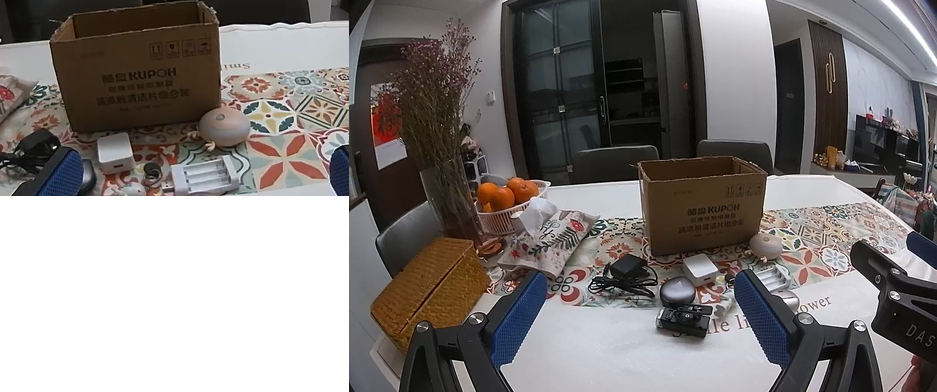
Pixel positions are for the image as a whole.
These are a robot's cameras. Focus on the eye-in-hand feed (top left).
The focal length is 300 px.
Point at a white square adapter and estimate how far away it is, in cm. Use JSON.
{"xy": [115, 153], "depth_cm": 35.3}
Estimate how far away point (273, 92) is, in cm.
51.4
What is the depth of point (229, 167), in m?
0.34
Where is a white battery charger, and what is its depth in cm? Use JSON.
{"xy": [206, 178], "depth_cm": 33.6}
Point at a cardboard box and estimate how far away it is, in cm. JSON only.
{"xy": [137, 68], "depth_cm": 38.8}
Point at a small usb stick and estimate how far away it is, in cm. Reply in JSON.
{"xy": [165, 185], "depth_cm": 32.5}
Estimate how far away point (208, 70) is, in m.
0.41
